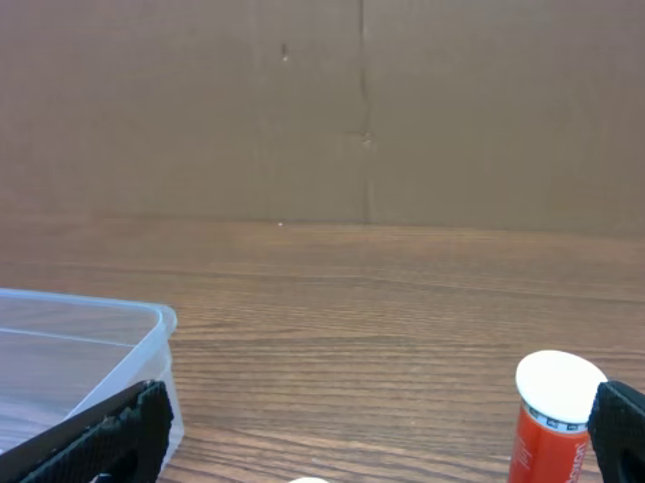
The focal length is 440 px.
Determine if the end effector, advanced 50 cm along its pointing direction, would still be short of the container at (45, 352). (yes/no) no
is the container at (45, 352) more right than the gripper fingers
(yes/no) no
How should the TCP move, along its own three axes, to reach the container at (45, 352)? 24.1 cm left, 13.4 cm down and 18.4 cm forward
